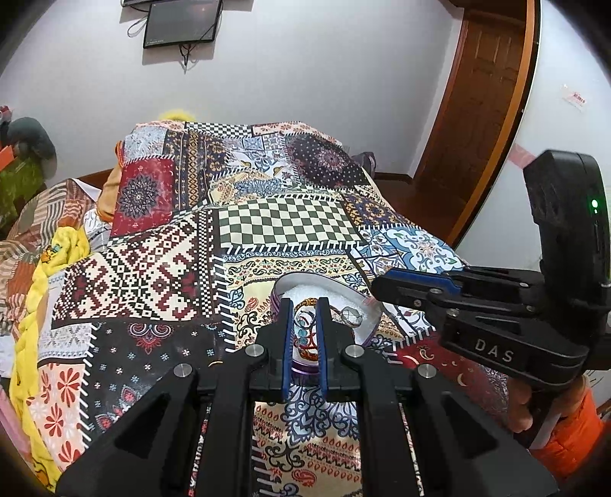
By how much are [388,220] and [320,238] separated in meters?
0.17

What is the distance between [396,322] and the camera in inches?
9.20

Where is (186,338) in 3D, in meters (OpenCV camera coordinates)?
(-0.108, 0.083, 0.180)

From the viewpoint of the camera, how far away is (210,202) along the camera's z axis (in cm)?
47.2

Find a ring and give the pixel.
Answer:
[351,315]

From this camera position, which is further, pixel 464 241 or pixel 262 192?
pixel 464 241

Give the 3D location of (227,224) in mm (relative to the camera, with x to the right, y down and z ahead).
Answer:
(-101, -28, 289)

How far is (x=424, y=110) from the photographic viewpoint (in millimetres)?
1663

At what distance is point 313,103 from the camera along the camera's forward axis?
1.35 meters

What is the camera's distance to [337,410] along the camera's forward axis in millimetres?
148

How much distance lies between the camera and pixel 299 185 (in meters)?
0.49

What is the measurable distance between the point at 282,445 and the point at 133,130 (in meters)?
0.77

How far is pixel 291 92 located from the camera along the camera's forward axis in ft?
4.08

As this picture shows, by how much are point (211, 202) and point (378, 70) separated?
1602 millimetres

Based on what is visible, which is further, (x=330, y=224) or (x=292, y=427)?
(x=330, y=224)

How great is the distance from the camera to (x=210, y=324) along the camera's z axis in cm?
20.2

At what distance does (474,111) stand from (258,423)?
2156mm
